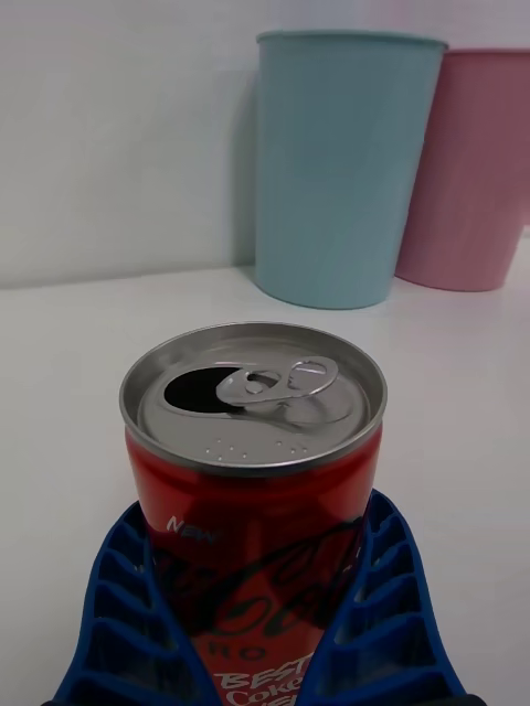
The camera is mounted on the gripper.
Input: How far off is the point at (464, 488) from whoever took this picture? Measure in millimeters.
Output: ~222 millimeters.
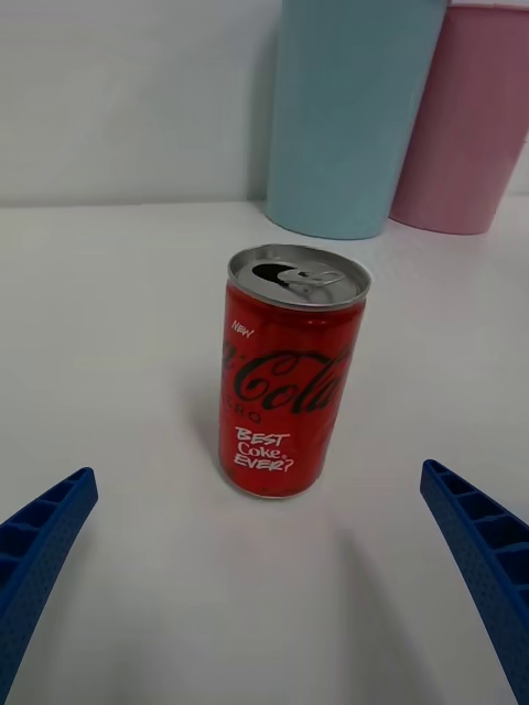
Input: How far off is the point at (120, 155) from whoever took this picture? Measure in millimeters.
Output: ~500 millimeters.
